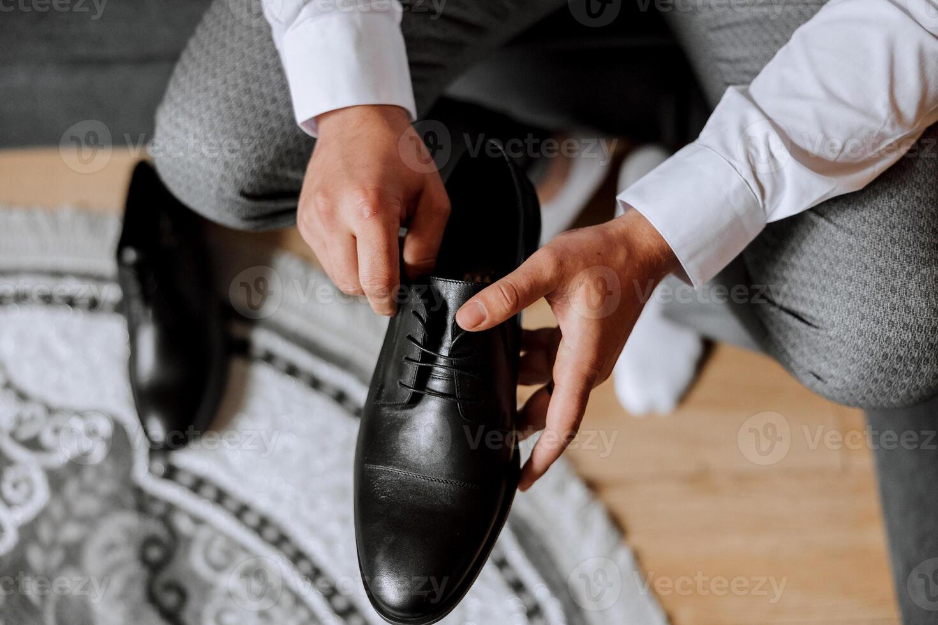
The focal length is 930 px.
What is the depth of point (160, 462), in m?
0.906
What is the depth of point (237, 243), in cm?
100.5
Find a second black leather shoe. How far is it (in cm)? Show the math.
Position in the image: (168, 314)
Edge pixels: (148, 165), (185, 443)
Size in the image = √((185 − 148)² + (443 − 165)²) = 280 px
True size ≈ 27.2 cm
Distance from the camera = focal length × true size / size in the image = 930 × 27.2 / 280 = 90.3 cm
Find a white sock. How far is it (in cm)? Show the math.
Position in the image: (654, 333)
Edge pixels: (642, 147), (662, 413)
Size in the image = √((662 − 642)² + (413 − 147)²) = 267 px
True size ≈ 26.7 cm
Distance from the camera = focal length × true size / size in the image = 930 × 26.7 / 267 = 93.0 cm
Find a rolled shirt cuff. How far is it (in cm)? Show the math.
Position in the image: (699, 209)
Edge pixels: (660, 166), (738, 254)
Size in the image = √((738 − 660)² + (254 − 166)²) = 118 px
True size ≈ 8.0 cm
Distance from the camera = focal length × true size / size in the image = 930 × 8.0 / 118 = 63.1 cm
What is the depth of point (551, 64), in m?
0.937
